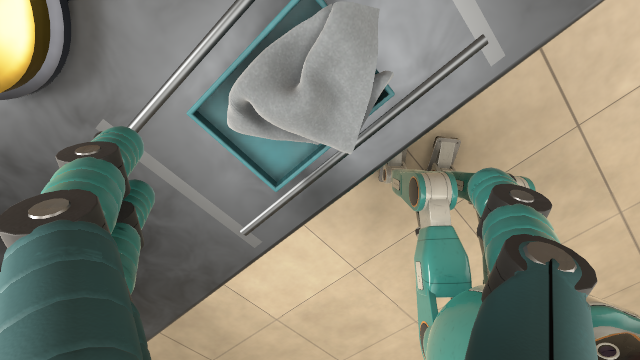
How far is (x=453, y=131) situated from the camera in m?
1.184

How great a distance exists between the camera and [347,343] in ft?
5.949

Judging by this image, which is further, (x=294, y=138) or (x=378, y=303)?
(x=378, y=303)

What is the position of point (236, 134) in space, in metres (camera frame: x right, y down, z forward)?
(-0.086, -0.047, 0.318)

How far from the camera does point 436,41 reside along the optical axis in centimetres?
30.6

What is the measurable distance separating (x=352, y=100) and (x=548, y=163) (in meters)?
1.343

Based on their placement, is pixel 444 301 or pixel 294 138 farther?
pixel 444 301

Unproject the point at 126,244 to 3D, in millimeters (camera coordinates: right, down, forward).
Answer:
(-60, 20, 96)

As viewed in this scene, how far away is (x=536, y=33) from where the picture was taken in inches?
12.02

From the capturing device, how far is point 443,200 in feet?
2.555

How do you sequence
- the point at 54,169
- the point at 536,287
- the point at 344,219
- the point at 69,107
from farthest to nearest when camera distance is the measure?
1. the point at 344,219
2. the point at 54,169
3. the point at 69,107
4. the point at 536,287

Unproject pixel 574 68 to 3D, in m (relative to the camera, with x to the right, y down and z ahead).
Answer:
(0.893, -0.391, 1.081)

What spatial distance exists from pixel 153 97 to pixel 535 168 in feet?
4.681

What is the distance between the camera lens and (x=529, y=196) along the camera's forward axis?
105 mm

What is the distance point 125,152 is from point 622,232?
79.80 inches

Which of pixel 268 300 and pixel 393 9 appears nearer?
pixel 393 9

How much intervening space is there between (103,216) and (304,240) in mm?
1380

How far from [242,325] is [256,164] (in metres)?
1.646

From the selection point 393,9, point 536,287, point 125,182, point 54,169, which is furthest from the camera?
point 54,169

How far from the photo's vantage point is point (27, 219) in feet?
0.208

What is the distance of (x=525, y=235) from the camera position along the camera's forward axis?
8.5 centimetres

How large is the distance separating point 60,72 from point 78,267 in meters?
0.362

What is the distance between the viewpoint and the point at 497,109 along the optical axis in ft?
3.760
